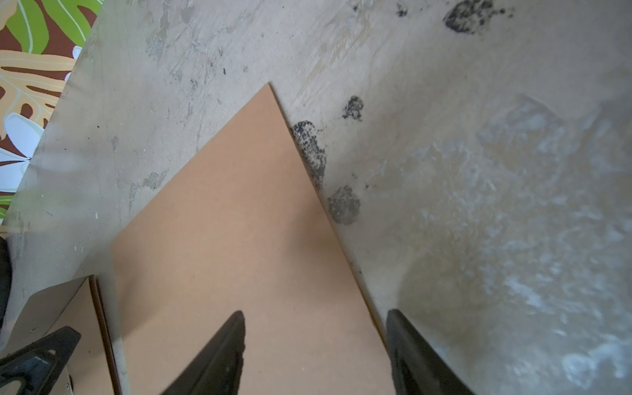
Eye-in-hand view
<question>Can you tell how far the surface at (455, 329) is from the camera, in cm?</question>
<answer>about 9 centimetres</answer>
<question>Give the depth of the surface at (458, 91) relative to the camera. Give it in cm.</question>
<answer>about 10 centimetres</answer>
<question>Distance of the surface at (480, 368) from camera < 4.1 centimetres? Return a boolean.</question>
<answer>false</answer>
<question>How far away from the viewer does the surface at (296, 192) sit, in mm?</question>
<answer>about 132 millimetres</answer>
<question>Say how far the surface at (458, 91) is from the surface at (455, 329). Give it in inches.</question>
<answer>about 4 inches</answer>
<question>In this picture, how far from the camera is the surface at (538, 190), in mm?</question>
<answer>about 83 millimetres</answer>
